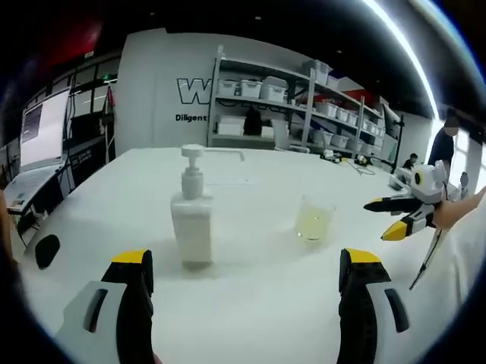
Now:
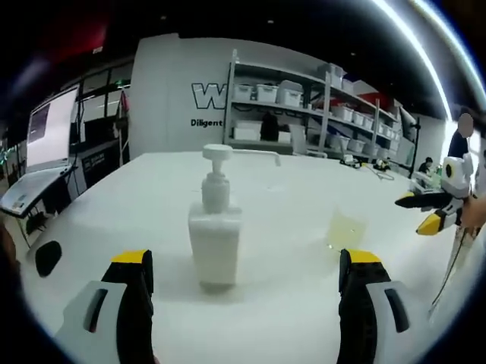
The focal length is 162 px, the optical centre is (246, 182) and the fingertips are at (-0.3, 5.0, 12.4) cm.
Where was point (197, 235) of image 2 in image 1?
[178, 218]
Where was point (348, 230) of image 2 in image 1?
[313, 217]
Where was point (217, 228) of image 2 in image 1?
[193, 211]
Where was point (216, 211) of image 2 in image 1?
[192, 197]
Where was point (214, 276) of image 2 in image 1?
[194, 255]
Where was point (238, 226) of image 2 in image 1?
[209, 209]
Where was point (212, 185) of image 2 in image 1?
[189, 177]
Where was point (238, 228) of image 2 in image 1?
[209, 211]
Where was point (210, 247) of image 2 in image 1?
[189, 229]
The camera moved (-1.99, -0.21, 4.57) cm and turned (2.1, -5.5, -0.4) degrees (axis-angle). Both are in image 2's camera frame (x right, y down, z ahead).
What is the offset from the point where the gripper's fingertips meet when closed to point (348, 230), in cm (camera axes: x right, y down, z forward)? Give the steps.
Match in image 1: (313, 217)
Lens distortion: too large to triangulate
Depth ≈ 24.1 cm
Right of the camera ≈ 18.7 cm
Down from the camera ≈ 8.7 cm
From the fingertips = (right, down, depth) − fingertips = (18.7, 8.7, 24.1) − (-0.3, 5.0, 12.4) = (19.0, 3.7, 11.7) cm
Between the fingers? no
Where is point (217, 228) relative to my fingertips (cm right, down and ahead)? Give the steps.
Match in image 1: (193, 211)
Lens distortion: small
Without the rotation = (193, 211) rotated by (-2.1, 5.5, 0.4) degrees = (209, 216)
Shift in y = 216 − 228 = -12 px
Pixels from centre = 216 − 182 = 34 px
Depth = (focal length × move down − pixels from centre × move ahead) ÷ shift = (162 × (-0.21) − 34 × 4.57) ÷ (-12) = (-34.02 − 155.38) ÷ (-12) = -189.4 ÷ (-12) = 15.8 cm
Right of the camera = (x − centre x) × depth ÷ focal length = (217 − 246) × 15.8 ÷ 162 = -2.8 cm
Down from the camera = (y − centre y) × depth ÷ focal length = (228 − 182) × 15.8 ÷ 162 = 4.5 cm
From the fingertips = (right, down, depth) − fingertips = (-2.8, 4.5, 15.8) − (-0.3, 5.0, 12.4) = (-2.5, -0.5, 3.4) cm
Between the fingers? no
